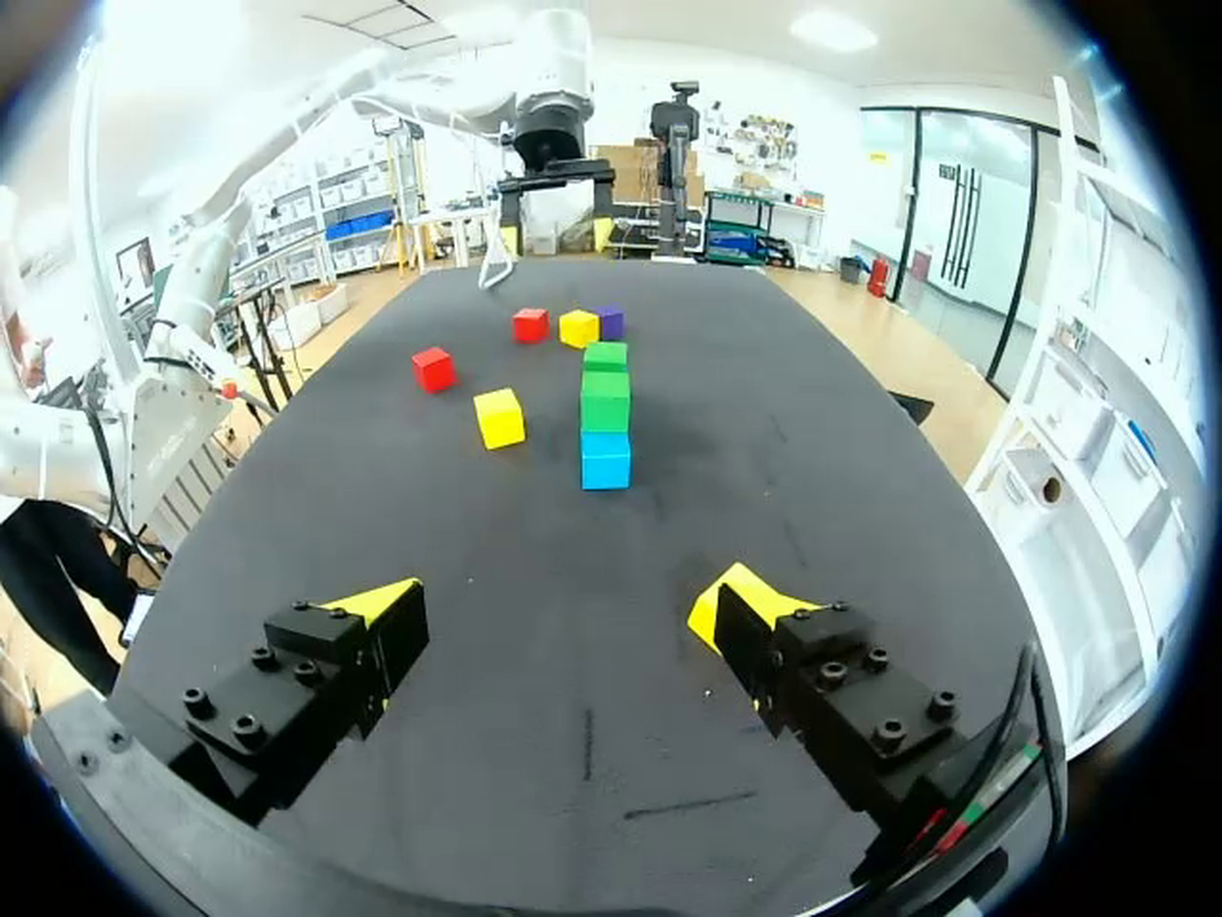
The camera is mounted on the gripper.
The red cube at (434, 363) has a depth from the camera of 34.8 cm.
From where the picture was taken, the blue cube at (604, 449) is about 25.0 cm away.
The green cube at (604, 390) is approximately 2.9 cm in width.
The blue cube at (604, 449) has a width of 2.9 cm.
